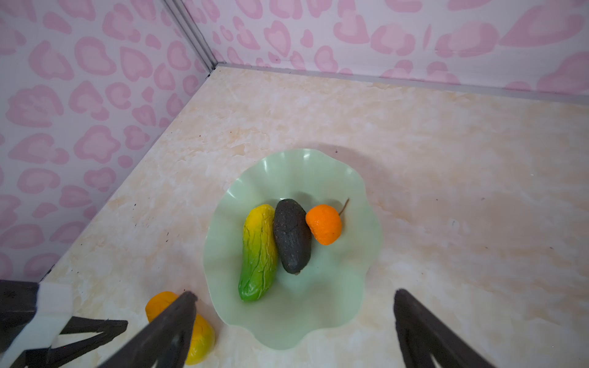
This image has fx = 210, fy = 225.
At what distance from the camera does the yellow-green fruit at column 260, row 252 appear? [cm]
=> 26.1 centimeters.
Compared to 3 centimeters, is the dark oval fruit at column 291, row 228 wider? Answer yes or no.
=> Yes
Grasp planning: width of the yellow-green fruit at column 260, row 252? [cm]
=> Approximately 4.5 centimeters.
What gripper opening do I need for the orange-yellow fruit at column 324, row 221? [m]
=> Roughly 0.040 meters.
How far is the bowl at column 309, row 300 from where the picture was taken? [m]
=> Around 0.245 meters.
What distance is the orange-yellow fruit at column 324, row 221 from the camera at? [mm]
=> Depth: 257 millimeters.
